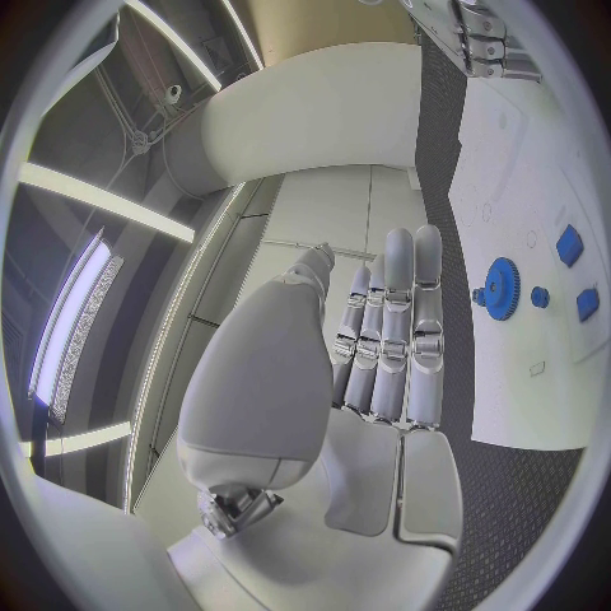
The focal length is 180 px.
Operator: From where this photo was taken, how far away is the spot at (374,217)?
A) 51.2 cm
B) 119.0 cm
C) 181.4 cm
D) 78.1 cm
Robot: B
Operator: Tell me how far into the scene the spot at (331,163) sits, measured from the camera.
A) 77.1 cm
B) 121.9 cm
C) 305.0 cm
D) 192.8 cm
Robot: B
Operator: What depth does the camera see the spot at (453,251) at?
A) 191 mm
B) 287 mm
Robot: B
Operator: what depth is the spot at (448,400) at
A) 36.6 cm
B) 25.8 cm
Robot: B
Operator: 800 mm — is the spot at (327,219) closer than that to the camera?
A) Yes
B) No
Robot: B
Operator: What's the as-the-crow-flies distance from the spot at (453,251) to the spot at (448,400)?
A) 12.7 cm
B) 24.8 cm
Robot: B
